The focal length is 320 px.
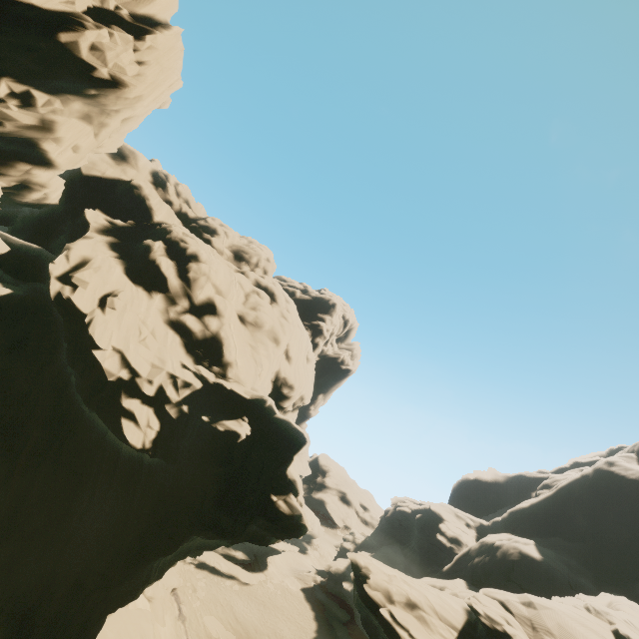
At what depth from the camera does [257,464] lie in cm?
1828

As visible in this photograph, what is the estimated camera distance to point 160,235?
31.0 m

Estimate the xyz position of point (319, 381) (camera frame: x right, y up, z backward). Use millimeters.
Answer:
(-100, -12549, -64250)

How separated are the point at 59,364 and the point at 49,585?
32.8 feet

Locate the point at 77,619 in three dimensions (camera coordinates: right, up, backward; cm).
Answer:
(-1084, -1343, -1430)

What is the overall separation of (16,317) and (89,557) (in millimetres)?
12398

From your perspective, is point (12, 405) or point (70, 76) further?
point (70, 76)

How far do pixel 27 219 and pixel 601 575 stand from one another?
7469 centimetres

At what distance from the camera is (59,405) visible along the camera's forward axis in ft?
54.0

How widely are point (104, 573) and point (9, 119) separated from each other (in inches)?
1055

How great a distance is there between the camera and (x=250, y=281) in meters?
35.5

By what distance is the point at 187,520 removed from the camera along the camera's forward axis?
16672 mm

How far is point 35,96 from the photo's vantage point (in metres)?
19.6

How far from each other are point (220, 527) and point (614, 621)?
2435 cm

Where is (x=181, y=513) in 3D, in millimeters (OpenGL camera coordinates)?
(-7283, -10228, -16828)

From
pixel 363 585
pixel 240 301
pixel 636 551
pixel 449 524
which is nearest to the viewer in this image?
pixel 363 585

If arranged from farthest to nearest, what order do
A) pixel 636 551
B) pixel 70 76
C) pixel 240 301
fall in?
pixel 636 551 → pixel 240 301 → pixel 70 76

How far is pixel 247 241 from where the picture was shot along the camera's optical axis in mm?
45125

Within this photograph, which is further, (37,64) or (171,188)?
(171,188)

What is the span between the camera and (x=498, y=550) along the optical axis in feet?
131

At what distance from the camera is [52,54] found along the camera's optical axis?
1777 centimetres

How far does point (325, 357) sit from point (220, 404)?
1658 inches

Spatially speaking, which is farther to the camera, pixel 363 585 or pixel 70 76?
pixel 363 585
